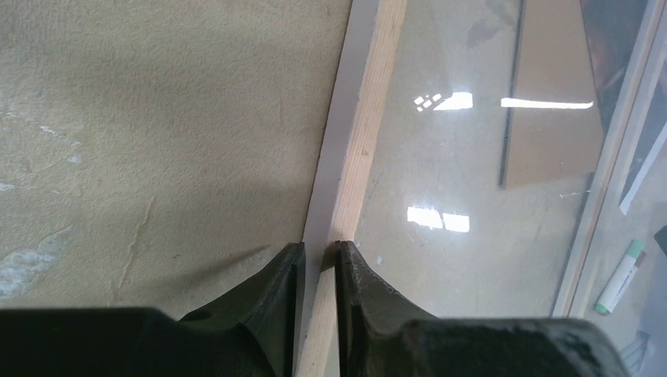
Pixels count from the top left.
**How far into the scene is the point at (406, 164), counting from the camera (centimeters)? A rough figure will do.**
About 19cm.

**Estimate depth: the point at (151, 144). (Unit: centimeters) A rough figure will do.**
Roughly 12cm.

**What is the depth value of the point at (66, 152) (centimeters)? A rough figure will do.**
Its depth is about 11cm.

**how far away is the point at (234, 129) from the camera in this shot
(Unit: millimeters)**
That's 137mm.

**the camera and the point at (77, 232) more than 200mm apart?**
No

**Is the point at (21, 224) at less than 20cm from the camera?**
Yes

